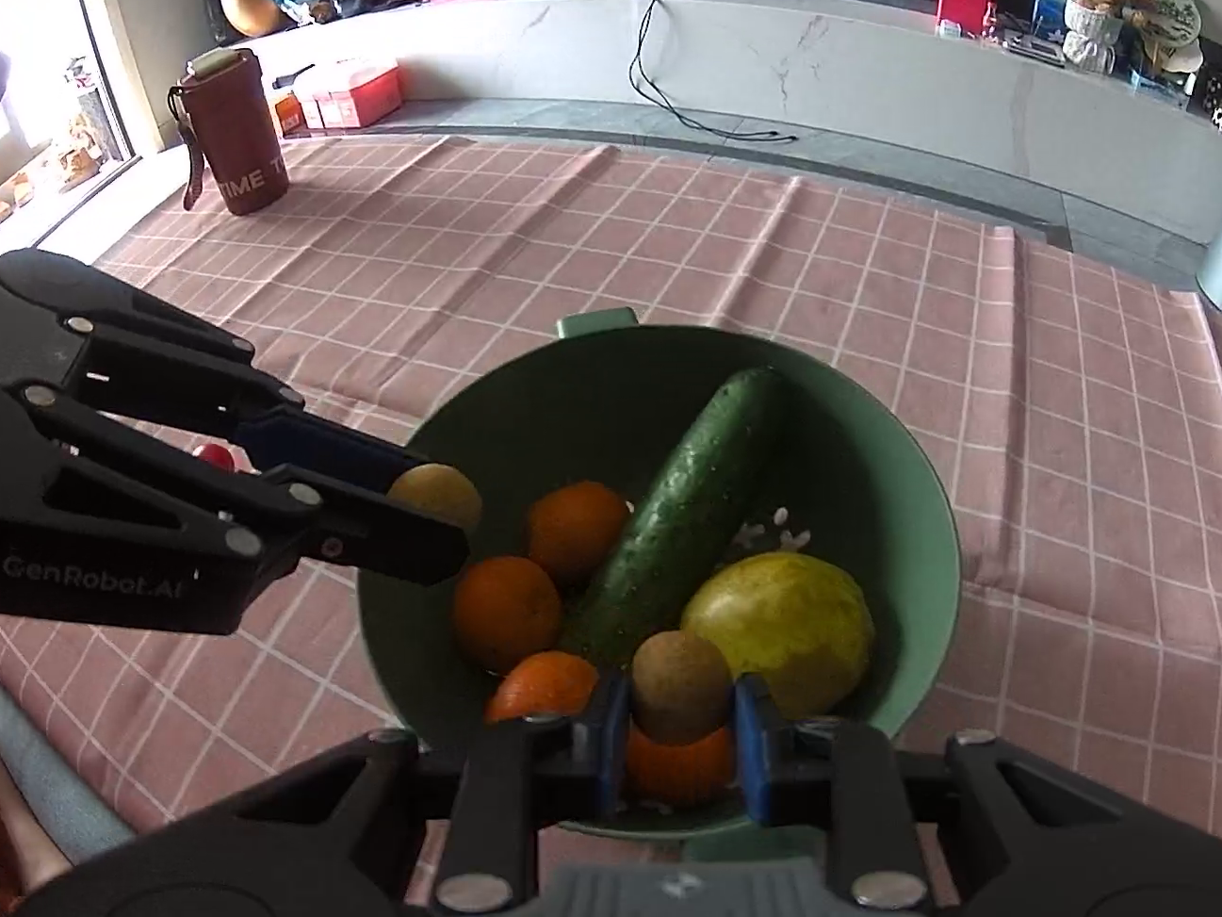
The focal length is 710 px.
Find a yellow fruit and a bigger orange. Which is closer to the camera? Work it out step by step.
Yellow fruit: at (790, 619), depth ≈ 22.3 cm
Bigger orange: at (508, 611), depth ≈ 24.8 cm
Compare the depths: 22.3 < 24.8
Closer: yellow fruit
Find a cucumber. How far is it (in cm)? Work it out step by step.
Location: (696, 504)
Endpoints: (645, 495), (727, 547)
Size in pixels = √((727 − 645)² + (547 − 495)²) = 97 px
Real size ≈ 3.5 cm
Distance = focal length × real size / size in pixels = 710 × 3.5 / 97 = 25.6 cm
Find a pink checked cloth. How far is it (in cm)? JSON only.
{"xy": [1163, 628], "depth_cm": 27.8}
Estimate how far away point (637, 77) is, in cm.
153.0
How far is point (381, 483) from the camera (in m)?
0.18
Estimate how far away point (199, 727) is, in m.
0.26
